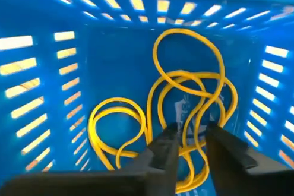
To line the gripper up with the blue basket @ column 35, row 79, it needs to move 6 centimeters left.
